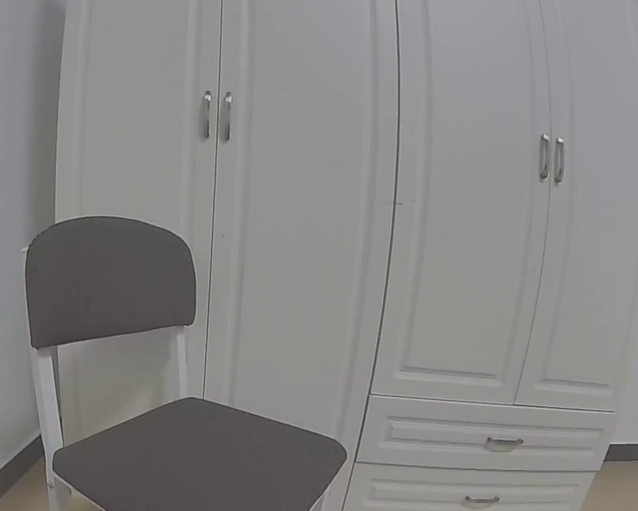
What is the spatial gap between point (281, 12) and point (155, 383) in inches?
36.68

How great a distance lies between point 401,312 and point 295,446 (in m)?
0.428

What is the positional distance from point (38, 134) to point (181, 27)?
0.598m

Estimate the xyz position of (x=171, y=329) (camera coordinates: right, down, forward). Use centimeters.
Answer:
(-30.8, 15.0, 77.9)

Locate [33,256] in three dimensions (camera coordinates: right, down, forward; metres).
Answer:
(-0.396, -0.017, 0.464)

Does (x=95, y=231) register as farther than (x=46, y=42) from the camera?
No

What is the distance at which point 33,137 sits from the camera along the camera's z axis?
101.0 cm

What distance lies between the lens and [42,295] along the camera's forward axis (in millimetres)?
461

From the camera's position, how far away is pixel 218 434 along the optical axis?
0.615 meters

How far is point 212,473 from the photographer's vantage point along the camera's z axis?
0.490m

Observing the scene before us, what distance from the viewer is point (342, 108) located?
0.903 metres

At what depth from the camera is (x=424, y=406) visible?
0.942m

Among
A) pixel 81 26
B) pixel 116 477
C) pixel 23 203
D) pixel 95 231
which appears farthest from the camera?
pixel 23 203

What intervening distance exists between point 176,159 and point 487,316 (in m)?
0.809

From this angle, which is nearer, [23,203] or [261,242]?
[261,242]

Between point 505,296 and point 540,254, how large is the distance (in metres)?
0.139

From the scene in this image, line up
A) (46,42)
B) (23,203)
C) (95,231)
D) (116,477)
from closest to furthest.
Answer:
(116,477), (95,231), (23,203), (46,42)

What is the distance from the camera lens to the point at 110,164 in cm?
83.8

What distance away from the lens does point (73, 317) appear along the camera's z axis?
19.98 inches

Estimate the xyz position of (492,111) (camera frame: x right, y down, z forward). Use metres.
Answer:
(0.420, -0.343, 0.950)

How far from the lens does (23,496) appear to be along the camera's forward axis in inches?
30.21

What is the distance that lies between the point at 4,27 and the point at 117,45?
39.3 cm
